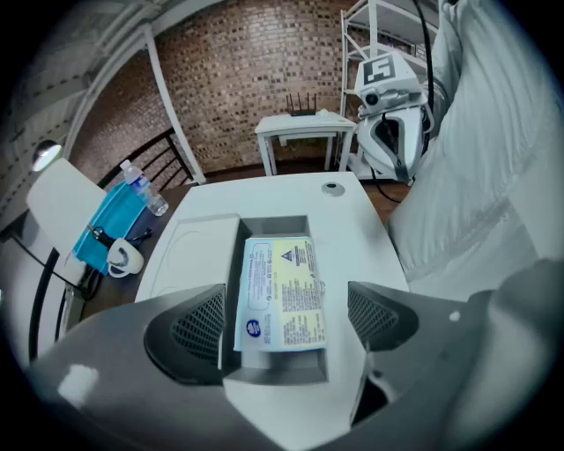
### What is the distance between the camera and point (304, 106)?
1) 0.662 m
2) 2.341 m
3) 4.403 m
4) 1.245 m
4

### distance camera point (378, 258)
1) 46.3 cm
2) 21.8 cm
2

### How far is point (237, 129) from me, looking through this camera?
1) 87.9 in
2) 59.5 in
2

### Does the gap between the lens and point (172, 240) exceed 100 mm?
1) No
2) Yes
2

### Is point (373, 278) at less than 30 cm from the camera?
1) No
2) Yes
2

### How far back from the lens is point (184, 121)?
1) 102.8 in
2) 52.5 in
2

